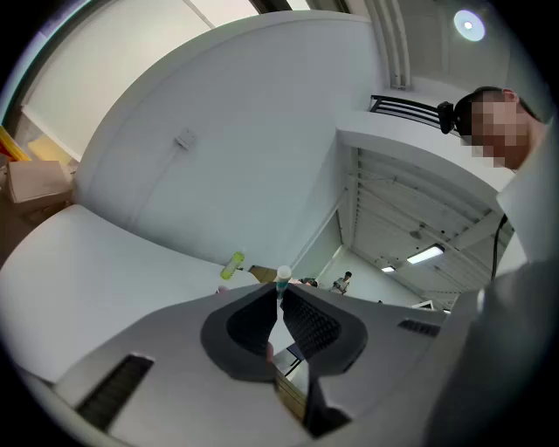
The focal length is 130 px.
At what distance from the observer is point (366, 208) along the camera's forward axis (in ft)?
8.044

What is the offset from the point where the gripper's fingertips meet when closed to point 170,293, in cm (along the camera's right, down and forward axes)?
(-38.8, 19.8, 23.9)

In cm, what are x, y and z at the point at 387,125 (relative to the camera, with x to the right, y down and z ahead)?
(102.4, -92.3, 86.9)

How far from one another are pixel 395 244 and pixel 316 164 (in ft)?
10.371

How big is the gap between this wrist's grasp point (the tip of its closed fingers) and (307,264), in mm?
3415

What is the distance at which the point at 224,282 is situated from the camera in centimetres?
64.0

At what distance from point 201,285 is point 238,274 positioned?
345mm

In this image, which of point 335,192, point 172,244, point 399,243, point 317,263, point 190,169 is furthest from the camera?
point 317,263

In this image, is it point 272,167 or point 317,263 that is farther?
point 317,263

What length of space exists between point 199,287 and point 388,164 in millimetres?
2163

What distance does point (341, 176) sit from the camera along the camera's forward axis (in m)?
1.710

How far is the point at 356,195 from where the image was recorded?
2.261m

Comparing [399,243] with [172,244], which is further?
[399,243]

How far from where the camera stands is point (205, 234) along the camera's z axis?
2.484ft

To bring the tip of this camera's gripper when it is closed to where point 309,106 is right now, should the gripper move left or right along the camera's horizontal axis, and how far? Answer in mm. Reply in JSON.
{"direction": "right", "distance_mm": 219}

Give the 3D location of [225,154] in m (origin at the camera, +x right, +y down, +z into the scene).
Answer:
(-0.283, -0.355, 0.623)

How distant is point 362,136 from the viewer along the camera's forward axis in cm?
100.5

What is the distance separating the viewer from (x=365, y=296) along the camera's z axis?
447.4 cm

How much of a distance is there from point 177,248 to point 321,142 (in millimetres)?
1406

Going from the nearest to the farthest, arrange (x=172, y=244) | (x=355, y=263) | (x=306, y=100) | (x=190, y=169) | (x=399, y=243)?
(x=190, y=169), (x=172, y=244), (x=306, y=100), (x=399, y=243), (x=355, y=263)

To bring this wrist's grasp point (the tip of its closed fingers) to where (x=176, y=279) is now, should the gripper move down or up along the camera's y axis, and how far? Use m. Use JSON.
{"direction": "down", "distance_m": 0.178}

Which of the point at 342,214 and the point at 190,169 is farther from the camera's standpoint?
the point at 342,214

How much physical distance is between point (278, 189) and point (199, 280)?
80.1cm

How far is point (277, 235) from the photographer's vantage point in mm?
1300

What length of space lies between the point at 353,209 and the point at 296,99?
2.414 metres

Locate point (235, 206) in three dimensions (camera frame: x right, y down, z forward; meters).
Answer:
(-0.284, -0.101, 0.821)

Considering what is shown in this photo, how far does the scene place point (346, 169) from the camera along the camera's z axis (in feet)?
5.340
